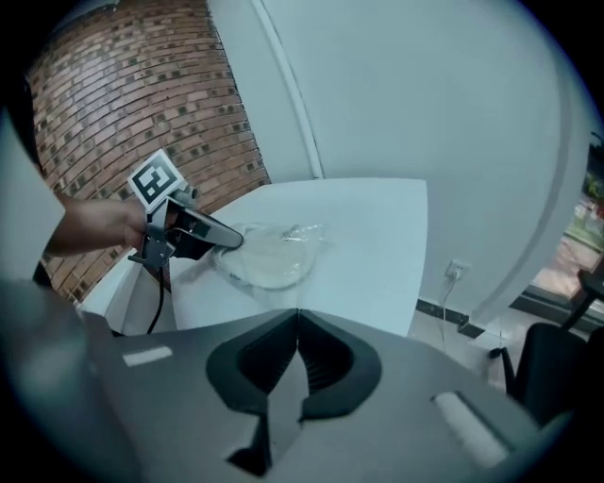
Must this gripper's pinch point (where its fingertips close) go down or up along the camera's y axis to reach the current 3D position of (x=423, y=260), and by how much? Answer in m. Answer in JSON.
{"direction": "up", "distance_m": 0.028}

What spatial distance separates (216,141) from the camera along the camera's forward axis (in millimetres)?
614

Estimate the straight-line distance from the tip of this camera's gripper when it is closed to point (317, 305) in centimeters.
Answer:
5.0

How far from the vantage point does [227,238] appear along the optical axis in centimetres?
21.5

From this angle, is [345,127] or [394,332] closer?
[394,332]

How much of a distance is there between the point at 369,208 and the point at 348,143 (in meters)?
0.356

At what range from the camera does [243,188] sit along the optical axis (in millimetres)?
799

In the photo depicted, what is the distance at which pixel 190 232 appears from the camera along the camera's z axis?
0.590 feet

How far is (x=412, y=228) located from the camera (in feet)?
0.629

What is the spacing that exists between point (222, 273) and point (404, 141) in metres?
0.611

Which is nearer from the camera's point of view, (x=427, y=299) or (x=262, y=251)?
(x=262, y=251)

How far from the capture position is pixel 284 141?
2.096ft

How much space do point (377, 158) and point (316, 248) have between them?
45.0cm

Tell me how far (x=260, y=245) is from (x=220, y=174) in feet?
2.294

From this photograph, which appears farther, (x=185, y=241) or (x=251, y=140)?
(x=251, y=140)

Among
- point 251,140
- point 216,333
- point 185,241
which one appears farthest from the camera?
point 251,140

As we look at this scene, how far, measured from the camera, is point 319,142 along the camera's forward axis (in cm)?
53.6

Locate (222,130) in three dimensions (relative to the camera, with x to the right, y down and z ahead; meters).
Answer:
(-0.434, -0.605, 0.612)

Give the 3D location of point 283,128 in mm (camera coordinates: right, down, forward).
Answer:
(-85, -543, 588)

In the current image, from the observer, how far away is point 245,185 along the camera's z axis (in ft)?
2.646

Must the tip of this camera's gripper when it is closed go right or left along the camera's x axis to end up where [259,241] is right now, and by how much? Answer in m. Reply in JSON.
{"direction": "left", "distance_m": 0.063}

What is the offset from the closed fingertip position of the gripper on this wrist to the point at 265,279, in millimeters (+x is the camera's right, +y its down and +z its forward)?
(-40, -1, 76)

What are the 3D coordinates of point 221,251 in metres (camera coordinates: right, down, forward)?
(-0.138, 0.019, 0.228)

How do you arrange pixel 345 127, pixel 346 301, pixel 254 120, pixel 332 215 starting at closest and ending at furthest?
1. pixel 346 301
2. pixel 332 215
3. pixel 345 127
4. pixel 254 120

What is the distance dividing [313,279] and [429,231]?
0.562 meters

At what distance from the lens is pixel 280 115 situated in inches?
21.60

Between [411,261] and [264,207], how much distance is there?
1.425 ft
